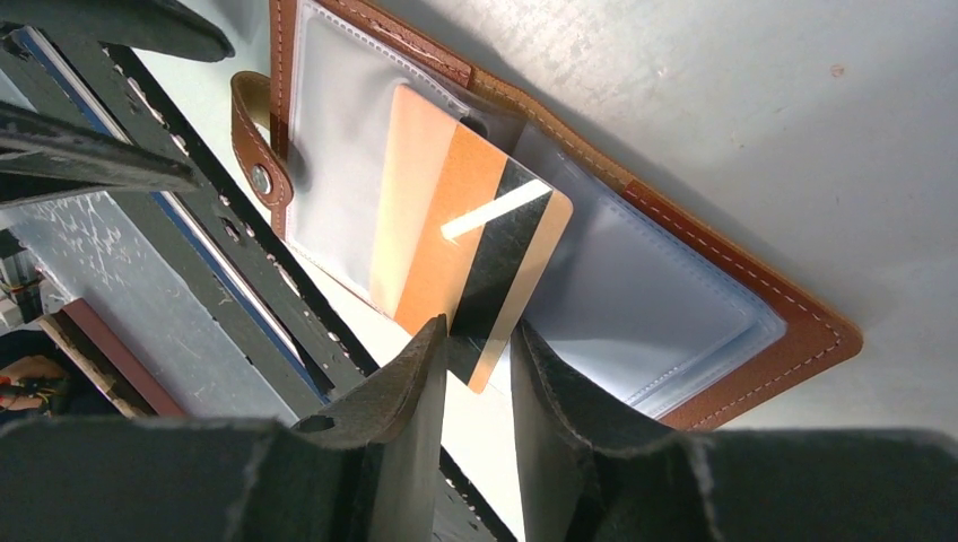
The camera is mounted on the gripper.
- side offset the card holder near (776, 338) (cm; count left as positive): -6.7
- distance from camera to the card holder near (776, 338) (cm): 10.8
